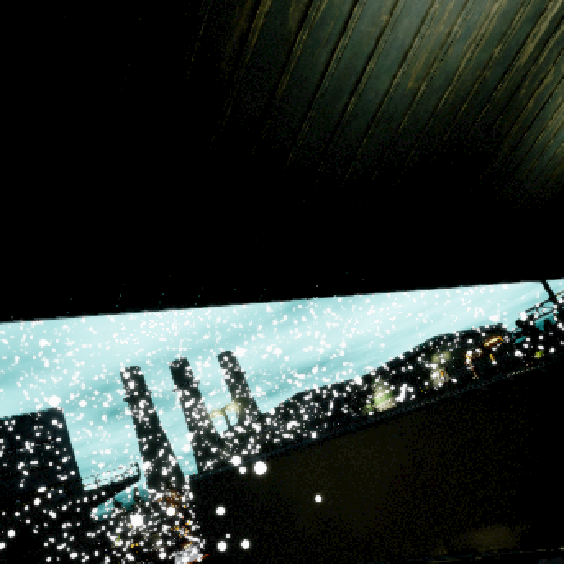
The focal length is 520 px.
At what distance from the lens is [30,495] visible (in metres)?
35.3

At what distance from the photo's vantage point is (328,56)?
484 centimetres

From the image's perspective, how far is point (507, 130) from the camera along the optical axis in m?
7.53

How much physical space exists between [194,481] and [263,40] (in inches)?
504

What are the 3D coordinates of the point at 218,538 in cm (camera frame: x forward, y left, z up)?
(1368, 174, -700)

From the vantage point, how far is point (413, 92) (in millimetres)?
5843

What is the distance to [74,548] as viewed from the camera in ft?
111

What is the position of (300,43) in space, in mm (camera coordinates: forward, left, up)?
(4579, -149, 1972)

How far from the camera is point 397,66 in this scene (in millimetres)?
5445

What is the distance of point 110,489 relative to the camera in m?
37.5

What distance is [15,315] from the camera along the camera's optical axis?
4.49m

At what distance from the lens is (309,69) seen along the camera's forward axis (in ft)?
15.7

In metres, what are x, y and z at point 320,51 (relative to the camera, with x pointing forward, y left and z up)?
(4.75, -0.33, 1.98)
